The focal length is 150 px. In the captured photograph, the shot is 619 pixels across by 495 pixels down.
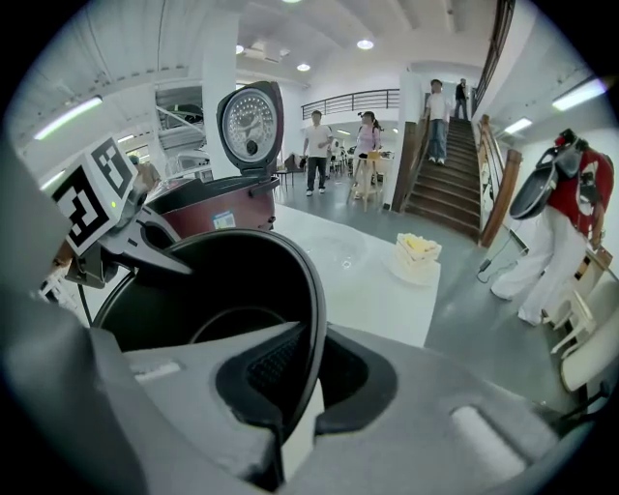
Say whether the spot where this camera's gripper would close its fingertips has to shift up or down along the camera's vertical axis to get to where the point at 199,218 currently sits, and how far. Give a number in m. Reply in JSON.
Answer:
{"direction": "up", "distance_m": 0.106}

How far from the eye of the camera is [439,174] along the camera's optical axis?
1961 millimetres

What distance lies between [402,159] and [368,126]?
2.785 ft

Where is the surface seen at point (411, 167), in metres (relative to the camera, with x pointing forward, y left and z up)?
(1.696, -1.444, 1.163)

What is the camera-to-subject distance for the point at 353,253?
383mm

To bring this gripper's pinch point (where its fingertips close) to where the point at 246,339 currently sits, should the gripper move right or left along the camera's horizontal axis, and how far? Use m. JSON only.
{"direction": "left", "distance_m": 0.030}

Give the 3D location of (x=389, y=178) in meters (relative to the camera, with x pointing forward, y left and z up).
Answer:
(1.849, -1.132, 1.017)

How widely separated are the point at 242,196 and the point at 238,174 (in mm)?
1164

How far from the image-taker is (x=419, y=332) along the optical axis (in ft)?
0.65

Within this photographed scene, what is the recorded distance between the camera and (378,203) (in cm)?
229.0

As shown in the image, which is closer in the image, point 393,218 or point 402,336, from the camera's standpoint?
point 402,336

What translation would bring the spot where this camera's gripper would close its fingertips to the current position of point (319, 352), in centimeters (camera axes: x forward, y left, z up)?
(-2.1, -1.3, -1.7)

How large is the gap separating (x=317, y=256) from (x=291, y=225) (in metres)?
0.20

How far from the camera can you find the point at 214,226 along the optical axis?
24.7cm

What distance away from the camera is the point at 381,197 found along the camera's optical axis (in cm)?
221.6

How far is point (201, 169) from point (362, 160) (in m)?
1.92

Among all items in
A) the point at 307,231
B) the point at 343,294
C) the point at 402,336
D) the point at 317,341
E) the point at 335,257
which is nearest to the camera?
the point at 317,341

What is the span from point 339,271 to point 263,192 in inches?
10.26

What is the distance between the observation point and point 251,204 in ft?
1.02

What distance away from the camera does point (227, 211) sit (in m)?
0.26

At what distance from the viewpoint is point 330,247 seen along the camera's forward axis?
408 millimetres

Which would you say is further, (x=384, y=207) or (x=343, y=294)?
(x=384, y=207)

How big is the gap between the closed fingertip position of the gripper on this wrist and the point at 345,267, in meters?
0.25

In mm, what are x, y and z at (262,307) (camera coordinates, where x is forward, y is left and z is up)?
(193, 69, -85)

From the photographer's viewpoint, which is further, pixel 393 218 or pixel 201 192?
pixel 393 218

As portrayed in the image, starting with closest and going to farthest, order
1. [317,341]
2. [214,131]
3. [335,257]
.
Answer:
[317,341] < [335,257] < [214,131]

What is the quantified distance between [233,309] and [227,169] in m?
1.34
